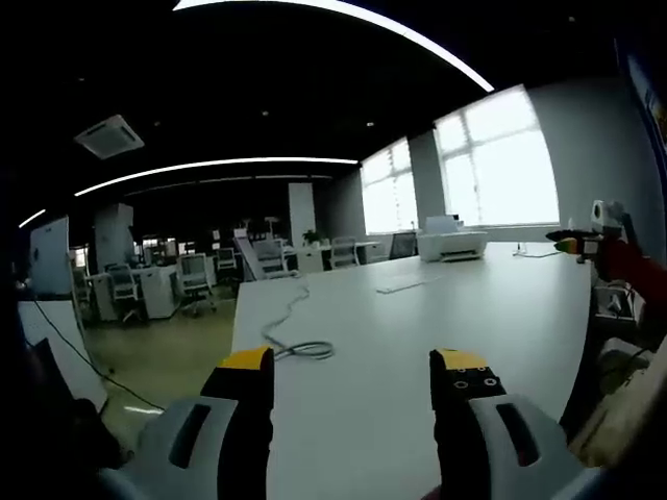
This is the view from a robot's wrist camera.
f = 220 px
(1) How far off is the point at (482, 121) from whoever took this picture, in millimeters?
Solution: ~2150 mm
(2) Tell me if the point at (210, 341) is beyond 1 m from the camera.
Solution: yep
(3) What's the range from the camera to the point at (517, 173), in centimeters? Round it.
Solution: ~192 cm
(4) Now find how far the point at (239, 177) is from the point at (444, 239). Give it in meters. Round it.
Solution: ~4.91 m
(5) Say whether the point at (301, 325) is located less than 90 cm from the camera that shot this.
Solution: yep
